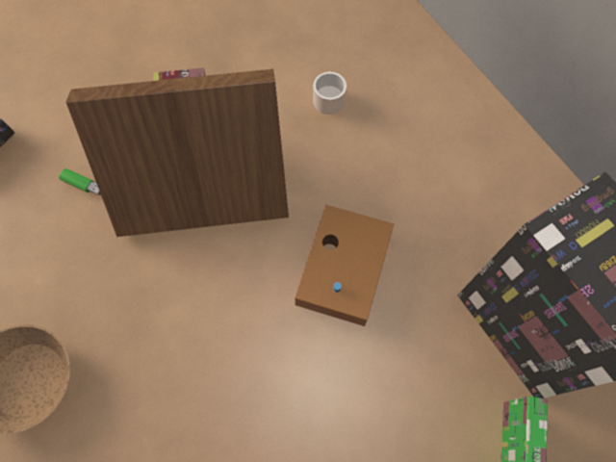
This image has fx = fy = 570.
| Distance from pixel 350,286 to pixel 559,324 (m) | 0.17 m |
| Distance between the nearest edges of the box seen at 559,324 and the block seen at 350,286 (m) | 0.07 m |
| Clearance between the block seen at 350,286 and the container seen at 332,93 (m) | 0.11 m |
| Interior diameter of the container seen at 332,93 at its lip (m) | 0.03 m |
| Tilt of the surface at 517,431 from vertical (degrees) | 0° |
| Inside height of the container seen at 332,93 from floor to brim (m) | 0.02 m |
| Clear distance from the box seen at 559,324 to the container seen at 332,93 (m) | 0.22 m |
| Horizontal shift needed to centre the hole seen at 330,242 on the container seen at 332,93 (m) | 0.16 m |
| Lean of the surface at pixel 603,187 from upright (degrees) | 90° |
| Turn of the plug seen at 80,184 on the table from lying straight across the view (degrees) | 26° |
